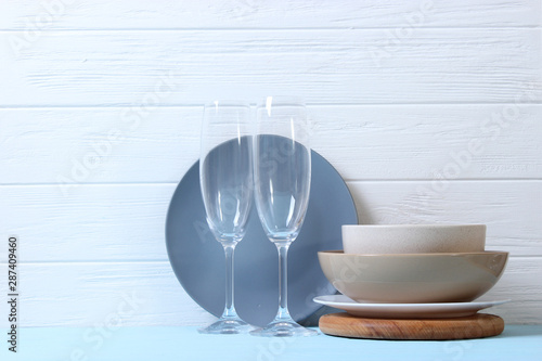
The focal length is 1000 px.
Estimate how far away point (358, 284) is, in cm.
101.1
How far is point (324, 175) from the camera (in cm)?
118.1
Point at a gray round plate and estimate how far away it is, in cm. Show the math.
Location: (257, 249)
Edge pixels: (172, 265), (357, 221)
Size in pixels = sqrt((357 - 172)**2 + (265 - 221)**2) = 190 px
Physical size ~ 21.9 cm
Depth = focal length * physical size / size in pixels = 1000 * 21.9 / 190 = 115.3 cm
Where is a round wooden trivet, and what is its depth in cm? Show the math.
Location: (411, 326)
Edge pixels: (320, 326), (502, 326)
Size in pixels = 502 - 320 = 182 px
Physical size ~ 18.1 cm
Depth = focal length * physical size / size in pixels = 1000 * 18.1 / 182 = 99.5 cm
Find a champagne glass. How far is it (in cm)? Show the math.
Location: (281, 192)
Edge pixels: (281, 99), (283, 335)
Size in pixels = sqrt((283 - 281)**2 + (335 - 99)**2) = 236 px
Physical size ~ 24.8 cm
Depth = focal length * physical size / size in pixels = 1000 * 24.8 / 236 = 105.1 cm
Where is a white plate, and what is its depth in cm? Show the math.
Location: (403, 308)
Edge pixels: (312, 299), (507, 301)
Size in pixels = sqrt((507 - 312)**2 + (301 - 299)**2) = 195 px
Physical size ~ 19.5 cm
Depth = focal length * physical size / size in pixels = 1000 * 19.5 / 195 = 100.0 cm
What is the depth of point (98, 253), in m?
1.190
